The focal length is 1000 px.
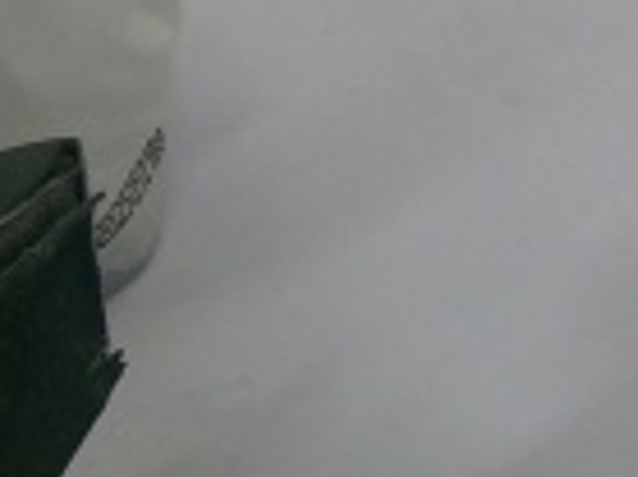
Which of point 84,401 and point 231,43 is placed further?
point 231,43

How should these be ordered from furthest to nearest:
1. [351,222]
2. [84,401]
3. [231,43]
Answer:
[231,43], [351,222], [84,401]

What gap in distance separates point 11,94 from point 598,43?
109mm

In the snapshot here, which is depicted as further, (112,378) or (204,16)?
(204,16)

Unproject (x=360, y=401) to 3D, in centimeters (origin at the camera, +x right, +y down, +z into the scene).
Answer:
(0.6, 2.1, 13.2)

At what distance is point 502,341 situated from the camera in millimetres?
138

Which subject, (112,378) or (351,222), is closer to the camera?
(112,378)

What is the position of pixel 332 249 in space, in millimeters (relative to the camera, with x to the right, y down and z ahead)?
(2, 2, 147)

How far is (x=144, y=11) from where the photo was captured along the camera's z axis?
0.445ft

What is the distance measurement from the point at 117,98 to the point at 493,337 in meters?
0.059

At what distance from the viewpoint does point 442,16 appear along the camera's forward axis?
181 mm

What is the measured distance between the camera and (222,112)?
0.536 feet

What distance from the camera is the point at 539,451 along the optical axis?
0.128m

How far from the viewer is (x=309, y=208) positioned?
152 millimetres

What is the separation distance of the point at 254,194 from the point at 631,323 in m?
0.059

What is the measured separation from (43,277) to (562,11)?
5.02 inches

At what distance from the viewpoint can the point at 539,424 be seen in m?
0.130

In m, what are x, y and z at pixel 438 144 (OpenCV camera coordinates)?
(0.020, -0.015, 0.161)

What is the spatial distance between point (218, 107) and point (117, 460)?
0.062 meters

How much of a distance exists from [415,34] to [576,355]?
0.069m

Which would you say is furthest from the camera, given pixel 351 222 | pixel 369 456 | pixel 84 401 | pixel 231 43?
pixel 231 43

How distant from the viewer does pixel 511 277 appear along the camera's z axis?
145 mm

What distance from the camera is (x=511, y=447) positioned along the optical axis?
129 mm
